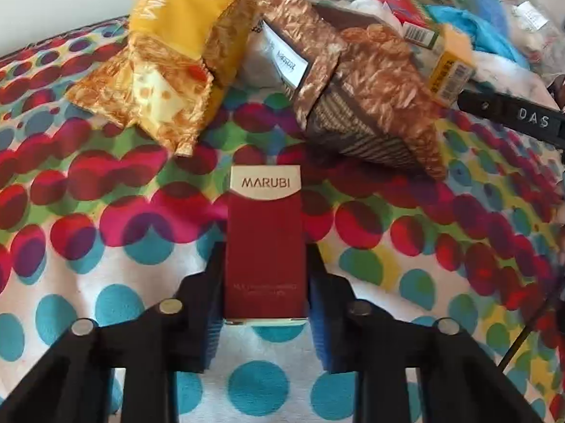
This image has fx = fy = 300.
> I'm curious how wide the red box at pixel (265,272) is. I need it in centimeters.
3 centimeters
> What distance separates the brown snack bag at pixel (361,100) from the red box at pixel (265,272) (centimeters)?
7 centimeters
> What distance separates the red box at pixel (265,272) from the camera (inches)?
4 inches
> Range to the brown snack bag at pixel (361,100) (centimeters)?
10 centimeters
